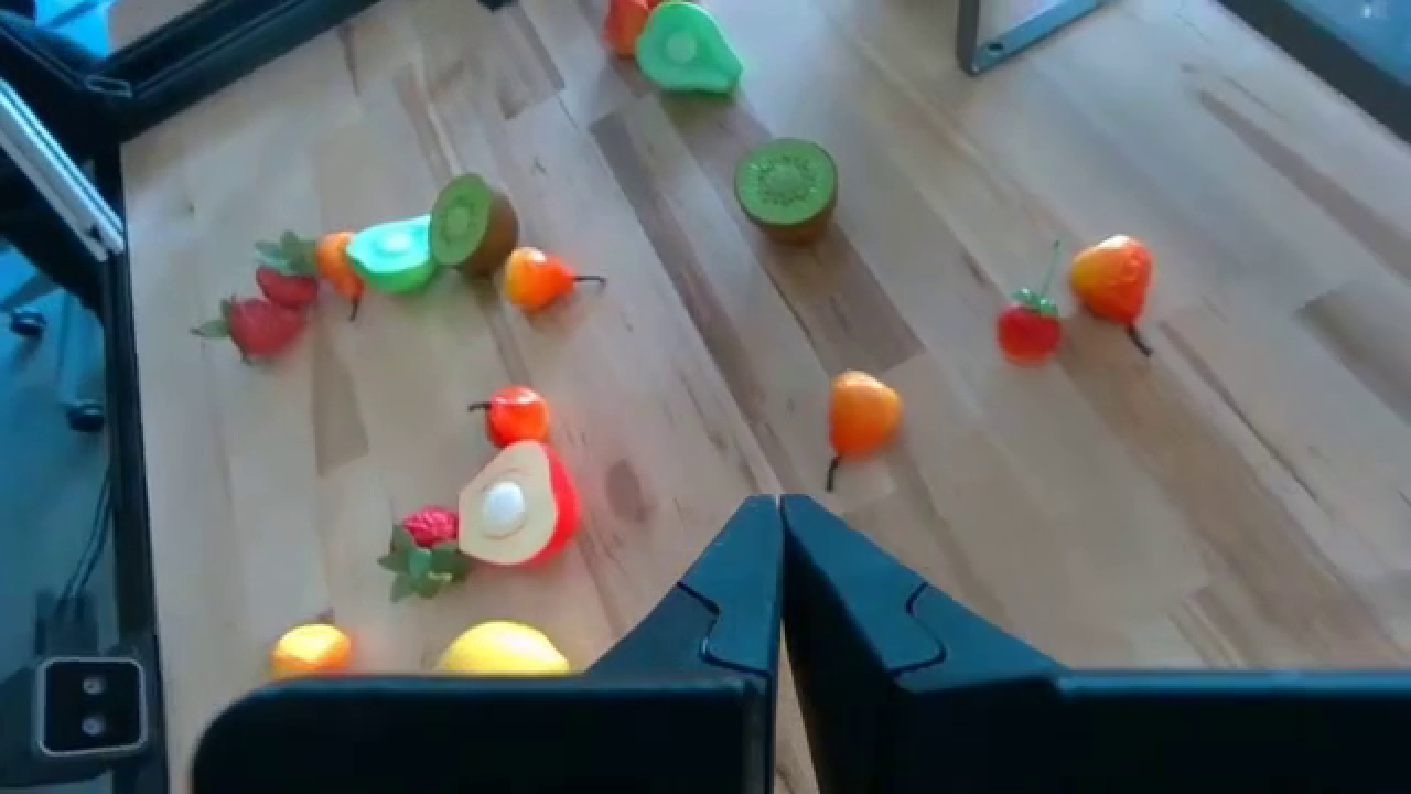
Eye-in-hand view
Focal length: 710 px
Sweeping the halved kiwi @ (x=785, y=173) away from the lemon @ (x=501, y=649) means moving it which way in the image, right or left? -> right
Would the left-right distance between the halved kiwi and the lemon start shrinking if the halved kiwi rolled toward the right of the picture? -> no
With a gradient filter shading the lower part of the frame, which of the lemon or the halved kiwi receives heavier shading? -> the lemon
